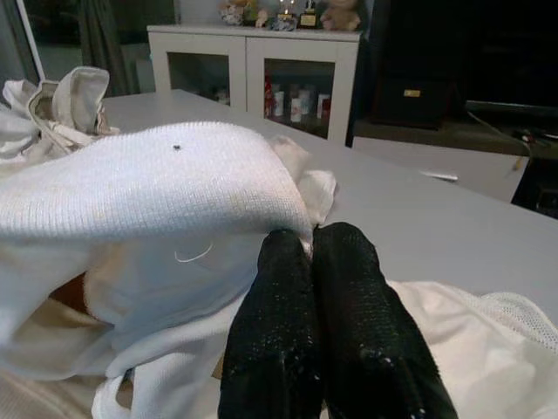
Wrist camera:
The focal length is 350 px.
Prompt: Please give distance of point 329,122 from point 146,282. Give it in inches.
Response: 45.5 in

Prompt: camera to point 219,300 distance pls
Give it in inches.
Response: 4.8 in

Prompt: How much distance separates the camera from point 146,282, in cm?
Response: 13.0 cm

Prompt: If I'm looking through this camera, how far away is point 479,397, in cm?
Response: 22.8 cm

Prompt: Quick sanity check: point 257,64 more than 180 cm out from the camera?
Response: No

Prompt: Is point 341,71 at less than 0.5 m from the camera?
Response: No

